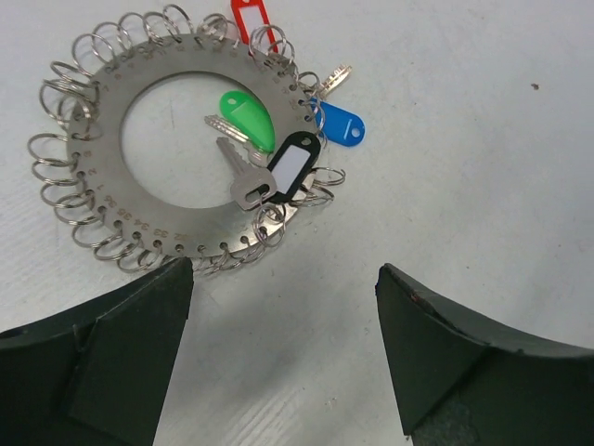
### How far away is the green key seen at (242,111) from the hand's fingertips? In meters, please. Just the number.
0.119

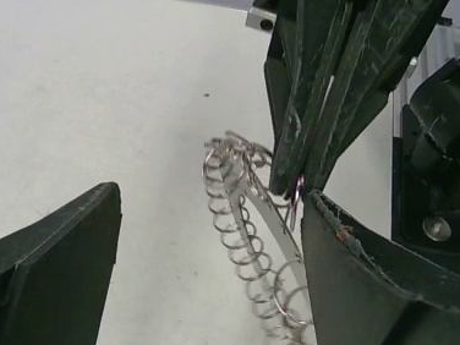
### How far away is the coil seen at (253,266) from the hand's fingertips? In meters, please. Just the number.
0.351

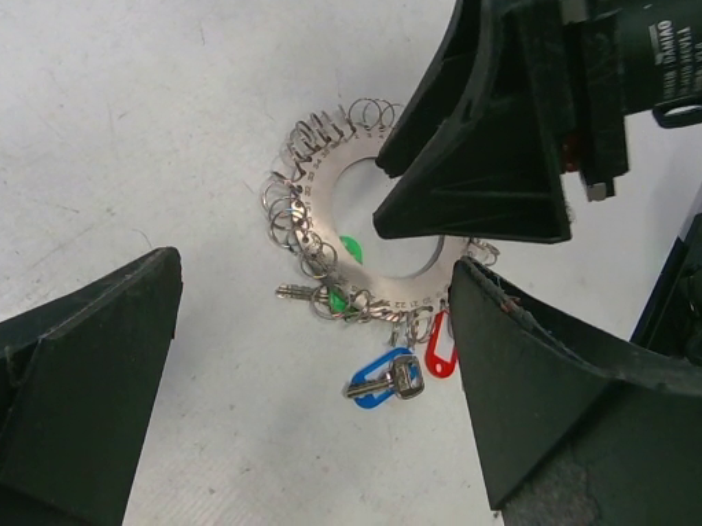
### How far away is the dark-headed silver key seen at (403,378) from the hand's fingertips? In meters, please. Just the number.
0.201

